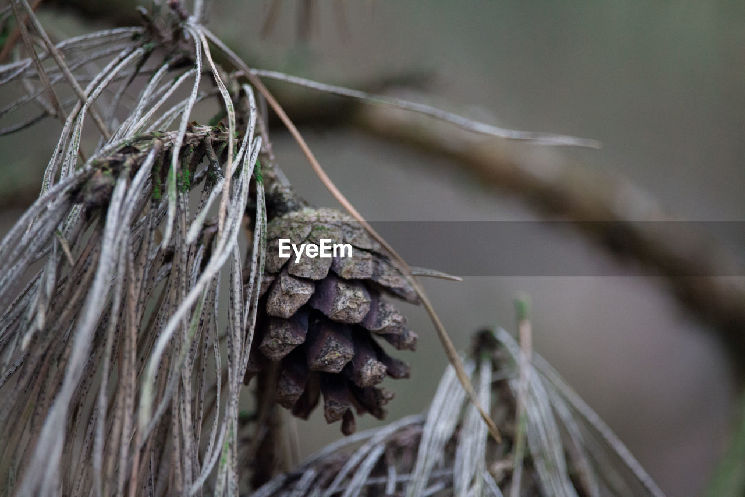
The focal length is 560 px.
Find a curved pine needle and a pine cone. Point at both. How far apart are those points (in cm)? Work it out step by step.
Curved pine needle: at (367, 226), depth: about 10.6 cm
Pine cone: at (329, 319), depth: about 10.1 cm
Offset across the image: about 1.8 cm
Depth offset = 10.6 - 10.1 = 0.5 cm
Straight-line distance = sqrt(offset across the image^2 + depth offset^2) = sqrt(1.8^2 + 0.5^2) = 1.9 cm
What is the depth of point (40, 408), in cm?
7.9
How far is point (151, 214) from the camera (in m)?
0.09
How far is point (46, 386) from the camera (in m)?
0.08
